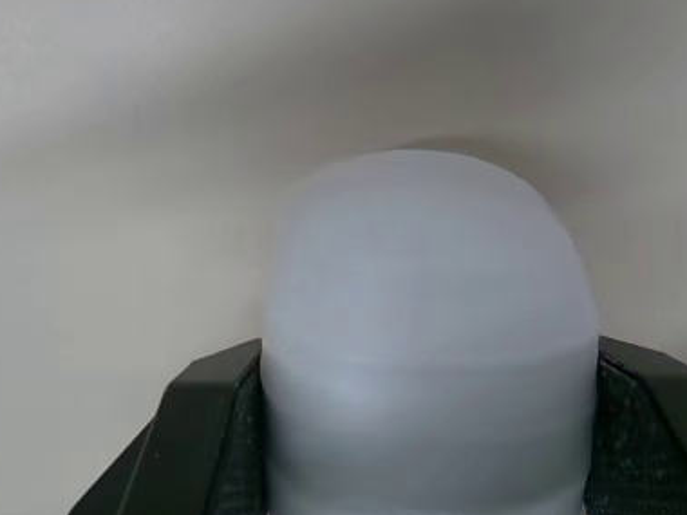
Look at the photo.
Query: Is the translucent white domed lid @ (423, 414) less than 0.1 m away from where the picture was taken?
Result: yes
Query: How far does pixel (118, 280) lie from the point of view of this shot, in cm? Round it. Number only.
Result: 11
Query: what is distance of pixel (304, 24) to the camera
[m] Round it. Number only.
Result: 0.10
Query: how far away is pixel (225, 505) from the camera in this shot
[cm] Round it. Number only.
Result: 7
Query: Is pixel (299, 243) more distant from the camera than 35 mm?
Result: yes
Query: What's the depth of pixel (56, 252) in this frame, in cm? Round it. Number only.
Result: 11
